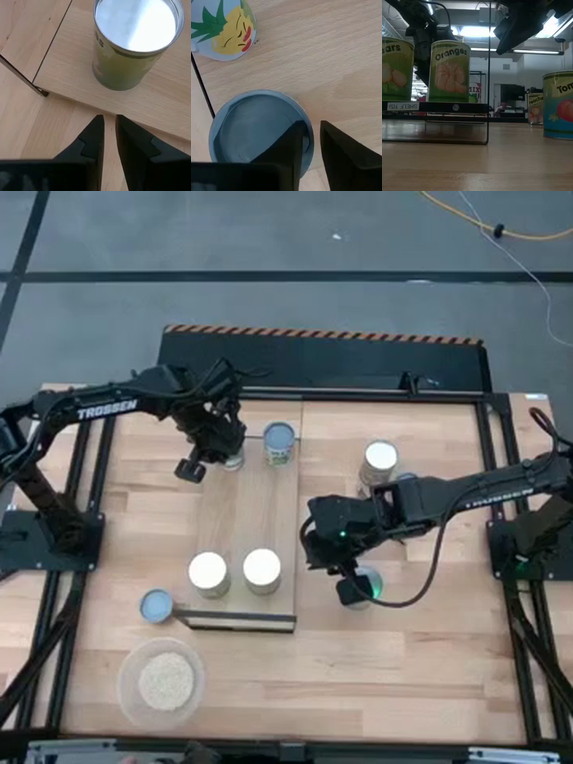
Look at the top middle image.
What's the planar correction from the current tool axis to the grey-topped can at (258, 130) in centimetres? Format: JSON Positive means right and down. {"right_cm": -3.4, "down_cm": 0.4}
